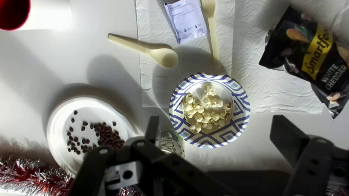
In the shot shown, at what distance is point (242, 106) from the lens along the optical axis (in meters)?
0.377

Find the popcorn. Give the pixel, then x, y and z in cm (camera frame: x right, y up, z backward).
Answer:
(207, 117), at (6.6, -4.0, -40.7)

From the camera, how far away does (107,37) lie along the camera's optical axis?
416mm

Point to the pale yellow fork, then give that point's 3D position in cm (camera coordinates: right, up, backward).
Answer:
(211,26), at (6.6, 12.8, -37.1)

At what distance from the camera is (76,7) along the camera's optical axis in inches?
16.13

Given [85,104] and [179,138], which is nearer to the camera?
[179,138]

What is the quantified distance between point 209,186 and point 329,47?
33.9 cm

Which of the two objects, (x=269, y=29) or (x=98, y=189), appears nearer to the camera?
(x=98, y=189)

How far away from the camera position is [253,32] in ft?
1.193

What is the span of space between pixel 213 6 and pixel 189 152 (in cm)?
29.7

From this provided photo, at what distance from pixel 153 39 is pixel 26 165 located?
0.440 m

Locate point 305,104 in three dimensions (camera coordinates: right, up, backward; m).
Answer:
(0.245, -0.012, -0.385)

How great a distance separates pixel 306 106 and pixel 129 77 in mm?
349

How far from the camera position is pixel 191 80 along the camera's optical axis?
14.90 inches

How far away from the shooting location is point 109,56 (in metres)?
0.427

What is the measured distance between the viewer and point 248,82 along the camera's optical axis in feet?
1.272

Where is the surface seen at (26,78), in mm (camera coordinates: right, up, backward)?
(-333, 44, -475)

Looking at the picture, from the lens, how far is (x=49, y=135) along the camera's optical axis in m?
0.478

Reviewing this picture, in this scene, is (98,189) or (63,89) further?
(63,89)
